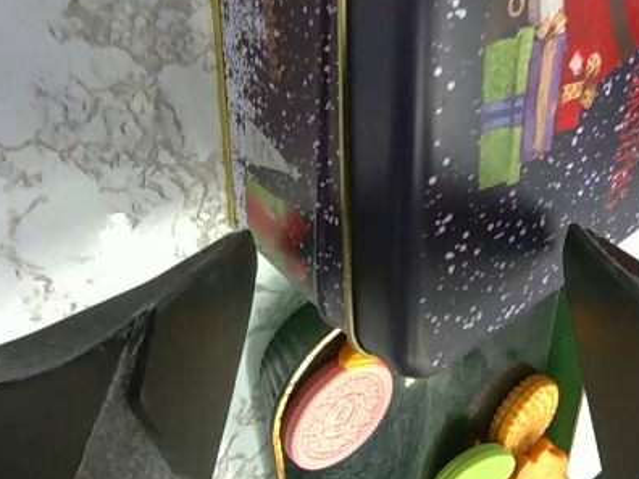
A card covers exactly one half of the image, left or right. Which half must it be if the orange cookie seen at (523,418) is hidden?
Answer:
right
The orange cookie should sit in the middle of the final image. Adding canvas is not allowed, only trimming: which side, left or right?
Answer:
left
